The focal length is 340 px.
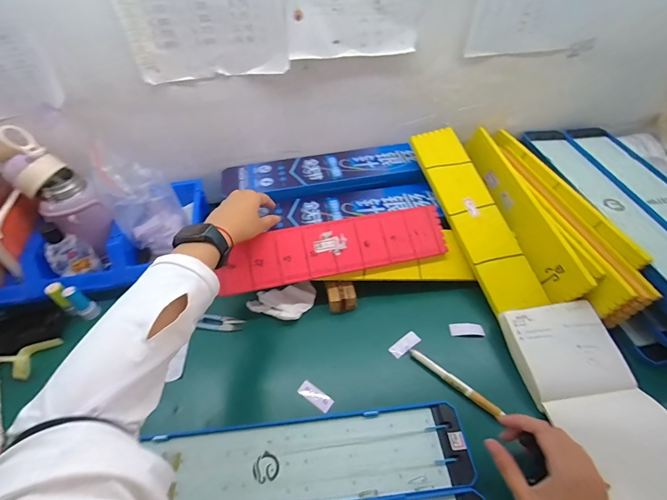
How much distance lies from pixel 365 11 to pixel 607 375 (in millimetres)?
590

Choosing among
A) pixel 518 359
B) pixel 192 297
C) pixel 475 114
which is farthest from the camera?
pixel 475 114

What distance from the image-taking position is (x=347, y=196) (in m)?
0.59

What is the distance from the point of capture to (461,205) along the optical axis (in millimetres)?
559

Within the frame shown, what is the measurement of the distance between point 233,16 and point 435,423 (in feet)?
1.92

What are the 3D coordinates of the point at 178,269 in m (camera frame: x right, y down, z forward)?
(-0.148, 0.019, 0.327)

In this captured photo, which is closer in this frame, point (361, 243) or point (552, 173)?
point (361, 243)

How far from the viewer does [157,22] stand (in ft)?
1.50

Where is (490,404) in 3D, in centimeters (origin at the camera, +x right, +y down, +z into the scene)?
(19.2, 18.9, 41.7)

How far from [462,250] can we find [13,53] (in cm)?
68.7

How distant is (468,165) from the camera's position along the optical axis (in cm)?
58.7

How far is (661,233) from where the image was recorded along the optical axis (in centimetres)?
52.1

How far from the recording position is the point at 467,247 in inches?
21.07

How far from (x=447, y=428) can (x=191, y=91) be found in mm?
592

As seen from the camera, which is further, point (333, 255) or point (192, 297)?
point (333, 255)

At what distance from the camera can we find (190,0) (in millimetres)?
443

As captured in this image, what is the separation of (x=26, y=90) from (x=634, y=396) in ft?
2.94

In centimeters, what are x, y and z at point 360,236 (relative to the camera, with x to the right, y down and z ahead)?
(4.1, -2.0, 52.3)

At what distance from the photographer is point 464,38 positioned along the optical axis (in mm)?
550

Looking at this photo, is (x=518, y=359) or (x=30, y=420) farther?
(x=518, y=359)

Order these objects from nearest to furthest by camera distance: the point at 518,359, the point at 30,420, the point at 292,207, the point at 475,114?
the point at 30,420, the point at 518,359, the point at 292,207, the point at 475,114

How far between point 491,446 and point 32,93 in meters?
0.75

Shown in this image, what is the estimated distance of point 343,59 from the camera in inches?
20.90
